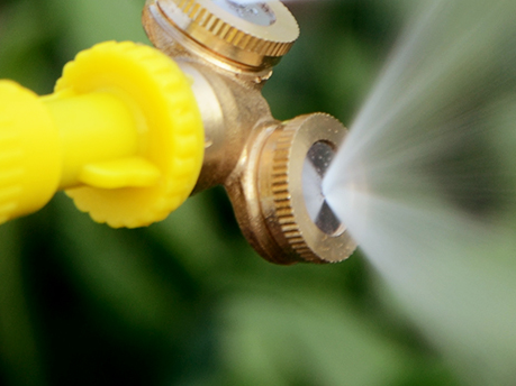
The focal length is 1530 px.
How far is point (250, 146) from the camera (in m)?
0.207
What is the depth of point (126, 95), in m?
0.194
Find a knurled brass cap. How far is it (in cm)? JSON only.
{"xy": [302, 190], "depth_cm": 20.4}
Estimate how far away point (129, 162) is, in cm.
18.9
